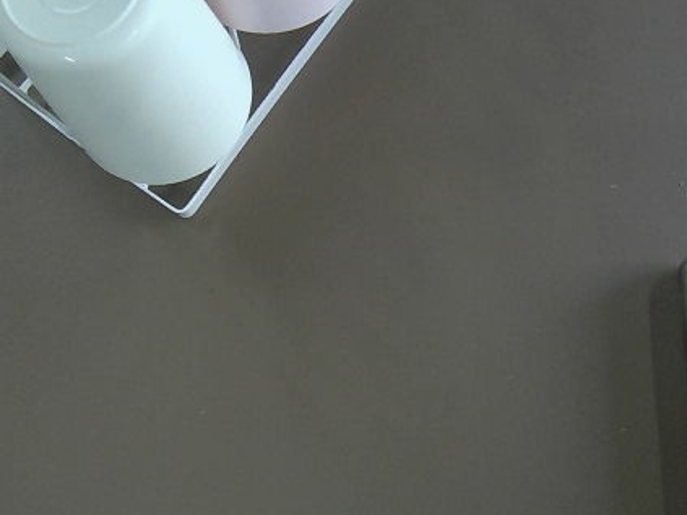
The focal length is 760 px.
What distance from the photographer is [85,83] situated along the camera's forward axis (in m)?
0.244

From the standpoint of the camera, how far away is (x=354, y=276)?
1.268 ft

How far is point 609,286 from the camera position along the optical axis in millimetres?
384

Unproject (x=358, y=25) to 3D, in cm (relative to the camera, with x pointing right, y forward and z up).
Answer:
(0.8, 40.4, 12.2)

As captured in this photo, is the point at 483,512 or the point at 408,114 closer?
the point at 483,512

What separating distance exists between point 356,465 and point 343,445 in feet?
0.038

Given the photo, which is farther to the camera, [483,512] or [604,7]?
[604,7]

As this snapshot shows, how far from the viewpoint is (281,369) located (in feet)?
1.250

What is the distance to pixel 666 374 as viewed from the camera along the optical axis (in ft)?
1.239

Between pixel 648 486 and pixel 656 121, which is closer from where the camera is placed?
pixel 648 486

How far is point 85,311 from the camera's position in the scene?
386 mm

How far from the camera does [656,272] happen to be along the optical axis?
38.5 centimetres

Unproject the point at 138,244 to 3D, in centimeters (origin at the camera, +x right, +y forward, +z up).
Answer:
(-10.5, 39.0, 0.6)

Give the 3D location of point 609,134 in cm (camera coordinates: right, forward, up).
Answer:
(13.9, 39.4, 6.4)

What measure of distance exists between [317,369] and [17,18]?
0.213 m

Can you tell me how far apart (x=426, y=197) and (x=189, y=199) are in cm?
12.2

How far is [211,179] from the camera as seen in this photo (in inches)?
15.28

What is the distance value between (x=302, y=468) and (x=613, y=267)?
0.188 meters

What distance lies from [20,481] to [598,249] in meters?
0.314

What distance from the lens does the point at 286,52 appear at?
401mm

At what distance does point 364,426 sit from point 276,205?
4.78 inches
